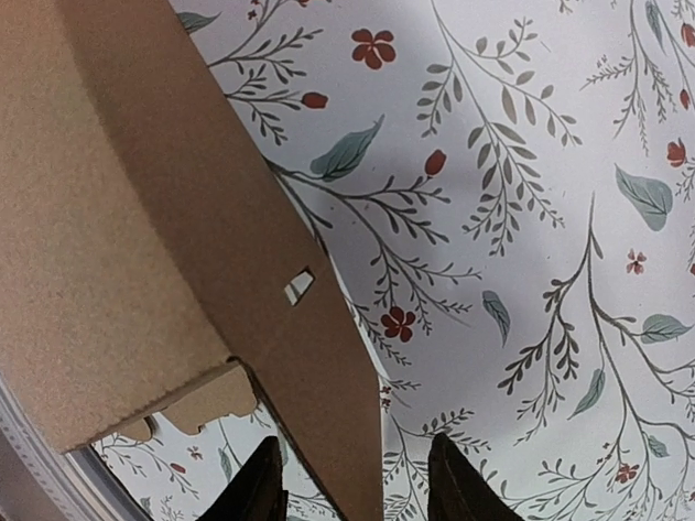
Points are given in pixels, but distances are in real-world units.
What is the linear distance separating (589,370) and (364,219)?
4.62 inches

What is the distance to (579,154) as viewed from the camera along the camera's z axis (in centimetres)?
11.7

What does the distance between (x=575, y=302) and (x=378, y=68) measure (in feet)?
0.384

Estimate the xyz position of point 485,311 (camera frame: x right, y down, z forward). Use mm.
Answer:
(53, 20, 137)

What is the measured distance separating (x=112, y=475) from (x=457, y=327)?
0.974 ft

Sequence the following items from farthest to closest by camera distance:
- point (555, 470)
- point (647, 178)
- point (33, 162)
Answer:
point (555, 470) > point (647, 178) > point (33, 162)

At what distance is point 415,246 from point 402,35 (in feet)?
0.256

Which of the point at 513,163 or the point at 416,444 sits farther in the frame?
the point at 416,444

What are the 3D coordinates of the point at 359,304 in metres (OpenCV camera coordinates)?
(0.005, 0.017, 0.145)

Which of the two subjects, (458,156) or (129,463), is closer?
(458,156)

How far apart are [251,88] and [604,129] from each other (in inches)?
5.35

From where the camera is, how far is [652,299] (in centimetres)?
12.3

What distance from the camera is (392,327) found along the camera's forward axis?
0.145 m

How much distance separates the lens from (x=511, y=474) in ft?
0.505

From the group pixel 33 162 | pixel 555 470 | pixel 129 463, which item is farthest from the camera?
pixel 129 463

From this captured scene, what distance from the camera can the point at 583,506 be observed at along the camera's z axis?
0.153 m

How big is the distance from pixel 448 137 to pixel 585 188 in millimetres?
56

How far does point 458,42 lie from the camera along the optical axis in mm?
115

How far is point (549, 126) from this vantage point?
0.383 ft

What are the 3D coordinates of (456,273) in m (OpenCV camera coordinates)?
(0.040, 0.005, 0.136)

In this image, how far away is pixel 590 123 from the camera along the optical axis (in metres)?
0.113

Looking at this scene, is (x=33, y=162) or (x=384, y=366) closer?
(x=33, y=162)

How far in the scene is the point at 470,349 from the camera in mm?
142
